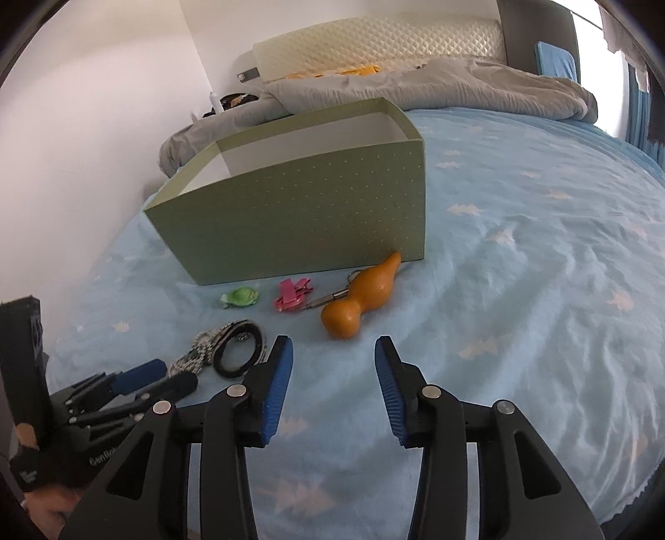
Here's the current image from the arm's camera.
Question: Which is closer: point [244, 270], point [337, 174]?
Answer: Point [337, 174] is closest.

Question: From point [524, 319], how far is point [292, 281]?
Answer: I'd say 7.5 inches.

Question: Does the camera see point [211, 409] from a shorter distance than point [274, 282]? Write 1 for yes and 0 for no.
Answer: 1

Question: Could you estimate how far point [524, 319] is from the camera?
Answer: The camera is 5.5 inches from point [524, 319].

